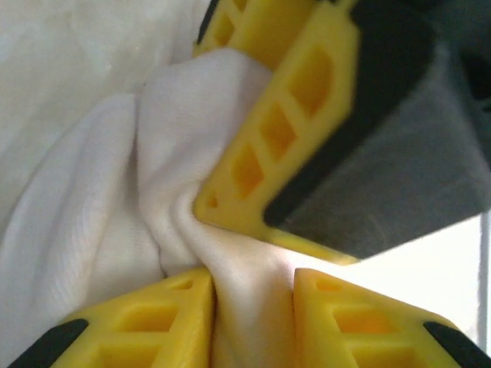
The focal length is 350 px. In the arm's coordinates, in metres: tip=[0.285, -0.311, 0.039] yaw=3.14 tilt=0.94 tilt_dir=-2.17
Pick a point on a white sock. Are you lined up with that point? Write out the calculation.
White sock: at (75, 211)
Where the gripper would land if lowered vertically: (255, 286)
Error right in the picture ≈ -0.046 m
Error up in the picture ≈ 0.018 m
Picture right, in the arm's axes = (cos(yaw), sin(yaw)) = (cos(3.14), sin(3.14)) = (-1.000, 0.002)
Picture up, in the arm's axes = (-sin(yaw), cos(yaw)) = (-0.002, -1.000)
Move = error right * picture right + error up * picture up = -0.046 * (-1.000, 0.002) + 0.018 * (-0.002, -1.000) = (0.046, -0.018) m
Target = tip + move = (0.285, -0.311) + (0.046, -0.018) = (0.331, -0.329) m
Distance to move = sqrt(0.046^2 + (-0.018)^2) = 0.049 m
Lined up (within 0.02 m)? 0.049 >= 0.02, so no
